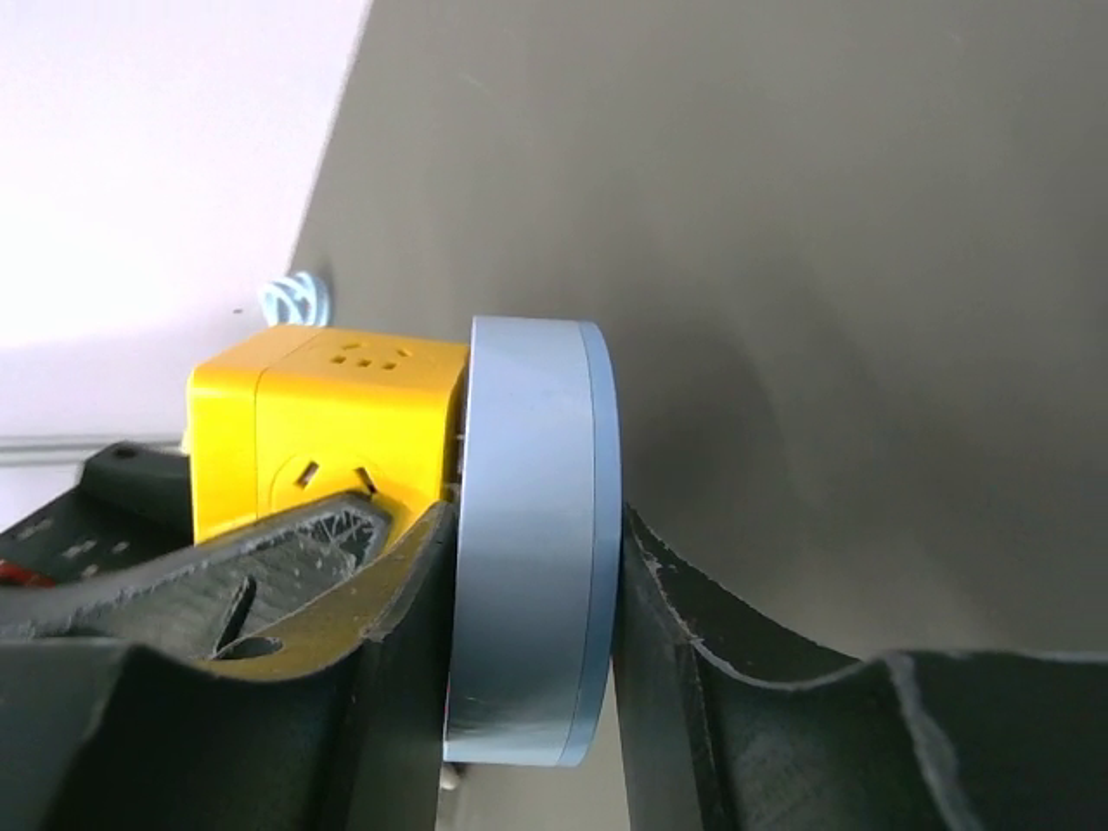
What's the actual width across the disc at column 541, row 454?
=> The physical width of the disc at column 541, row 454 comes out to 2.7 centimeters.
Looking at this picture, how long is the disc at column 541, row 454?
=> Along its longest axis, the disc at column 541, row 454 measures 8.8 centimeters.
